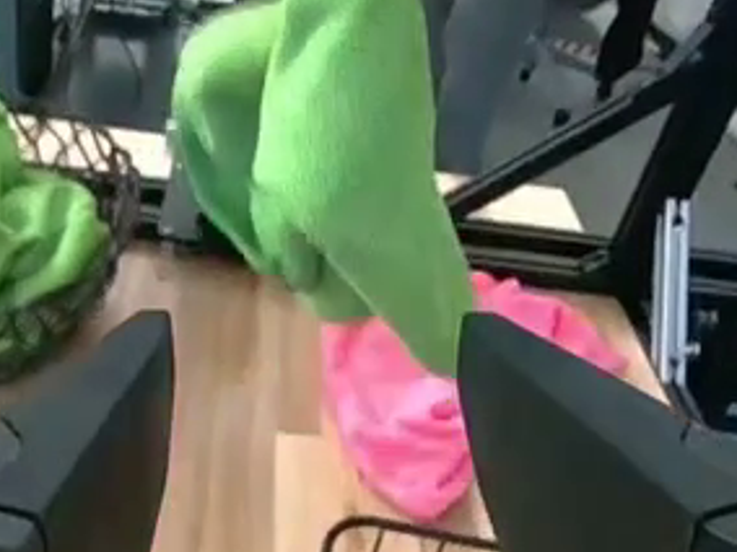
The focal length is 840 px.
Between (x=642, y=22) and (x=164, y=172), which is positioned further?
(x=642, y=22)

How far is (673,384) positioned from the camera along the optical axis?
29.15 inches

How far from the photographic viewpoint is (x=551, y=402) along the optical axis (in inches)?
3.33

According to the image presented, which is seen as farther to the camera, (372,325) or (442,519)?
(372,325)

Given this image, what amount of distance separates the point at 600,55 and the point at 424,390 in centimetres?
294.4

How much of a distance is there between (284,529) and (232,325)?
0.191 m

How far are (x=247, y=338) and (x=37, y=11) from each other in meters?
1.707

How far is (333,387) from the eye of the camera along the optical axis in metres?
0.643

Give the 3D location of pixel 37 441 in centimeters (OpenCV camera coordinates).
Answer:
(-2.7, 1.4, 6.7)

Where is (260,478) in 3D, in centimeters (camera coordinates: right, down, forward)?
(-7.4, 13.5, 56.9)

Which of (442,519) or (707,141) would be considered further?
(707,141)

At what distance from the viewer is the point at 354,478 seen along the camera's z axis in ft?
1.931

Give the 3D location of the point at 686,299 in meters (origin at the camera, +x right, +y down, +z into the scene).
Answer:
(0.261, 0.017, 0.747)

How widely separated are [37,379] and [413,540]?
0.925 ft

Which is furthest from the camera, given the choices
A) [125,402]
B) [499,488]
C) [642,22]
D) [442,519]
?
[642,22]

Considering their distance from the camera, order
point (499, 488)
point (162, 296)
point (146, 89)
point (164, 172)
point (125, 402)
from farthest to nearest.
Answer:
point (146, 89) > point (164, 172) > point (162, 296) > point (499, 488) > point (125, 402)

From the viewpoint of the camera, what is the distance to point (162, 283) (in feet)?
2.304

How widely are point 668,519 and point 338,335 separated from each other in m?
0.619

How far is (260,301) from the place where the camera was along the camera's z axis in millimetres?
712

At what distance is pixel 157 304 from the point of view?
680mm

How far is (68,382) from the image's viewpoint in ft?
0.262

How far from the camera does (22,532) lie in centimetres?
5.5

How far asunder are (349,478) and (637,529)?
20.83 inches
